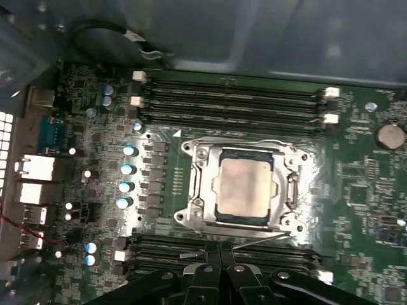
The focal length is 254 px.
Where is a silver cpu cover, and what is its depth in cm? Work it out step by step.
Position in the image: (202, 184)
Endpoints: (190, 182), (298, 192)
Apparent size = √((298 - 190)² + (192 - 182)²) = 108 px
Actual size ≈ 8.4 cm
Depth = focal length · actual size / apparent size = 254 · 8.4 / 108 = 19.8 cm
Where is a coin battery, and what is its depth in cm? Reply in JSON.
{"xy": [389, 134], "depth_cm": 19.7}
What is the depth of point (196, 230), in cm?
19.7
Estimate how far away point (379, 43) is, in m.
0.148
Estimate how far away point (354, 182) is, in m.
0.200
